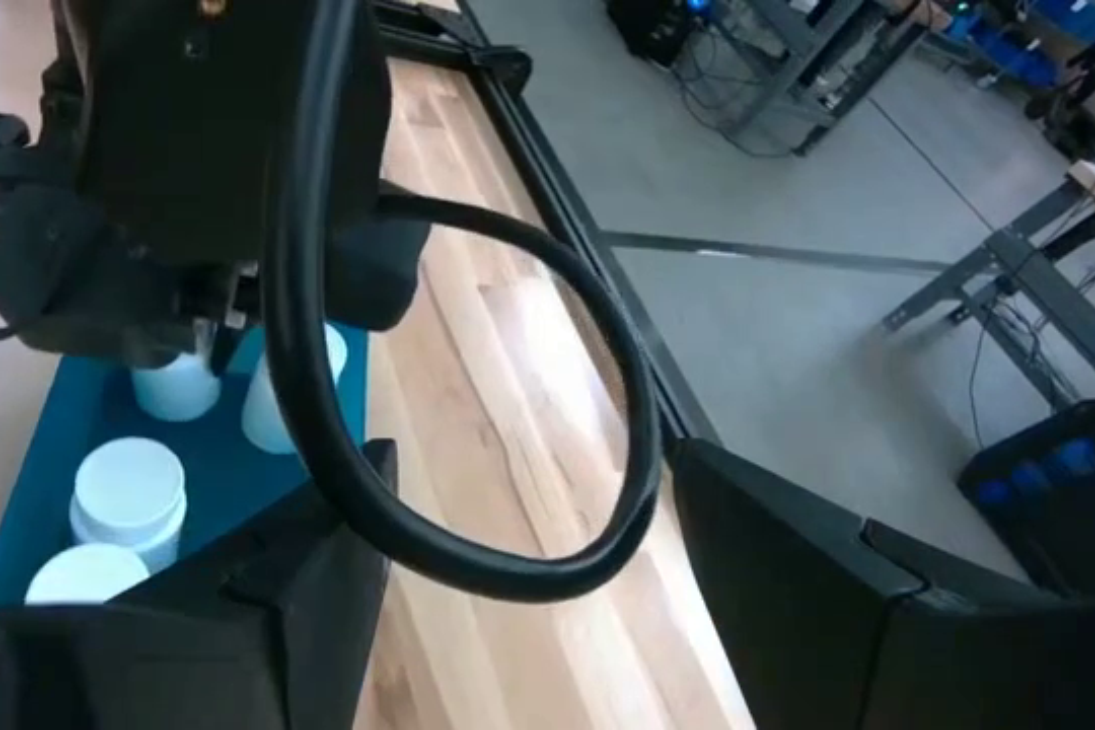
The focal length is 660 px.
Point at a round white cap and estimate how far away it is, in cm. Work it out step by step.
Pixel: (130, 483)
Opposite edges: (108, 445), (152, 534)
Span in pixels = sqrt((152 - 108)^2 + (534 - 445)^2) = 99 px
Real span ≈ 3.8 cm
Depth = focal length * real span / span in pixels = 660 * 3.8 / 99 = 25.3 cm
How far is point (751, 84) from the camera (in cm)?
345.4
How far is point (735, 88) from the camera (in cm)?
346.6
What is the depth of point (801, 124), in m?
3.62
